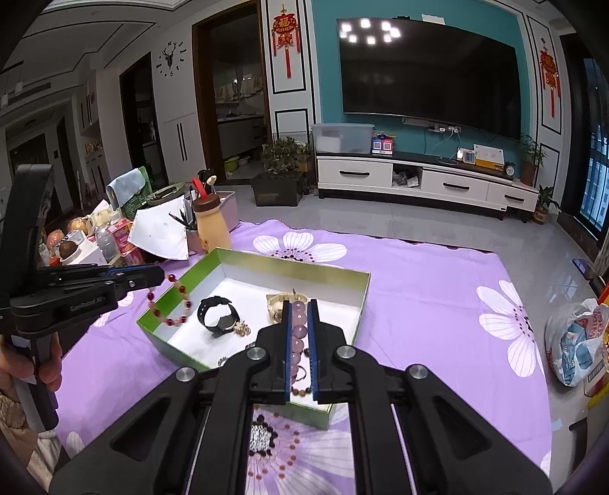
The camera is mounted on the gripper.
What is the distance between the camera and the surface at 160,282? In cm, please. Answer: ~18.9 centimetres
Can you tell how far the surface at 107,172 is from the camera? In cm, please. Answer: ~249.5 centimetres
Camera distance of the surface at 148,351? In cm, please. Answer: ~29.4 centimetres
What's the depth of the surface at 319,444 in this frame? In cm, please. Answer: ~18.8 centimetres
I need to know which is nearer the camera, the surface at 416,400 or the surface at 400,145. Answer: the surface at 416,400
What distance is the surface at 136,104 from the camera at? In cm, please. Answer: ~266.7 centimetres
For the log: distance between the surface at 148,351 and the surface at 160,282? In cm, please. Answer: ~20.8 centimetres
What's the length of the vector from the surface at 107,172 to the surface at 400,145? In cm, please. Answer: ~387.5 centimetres
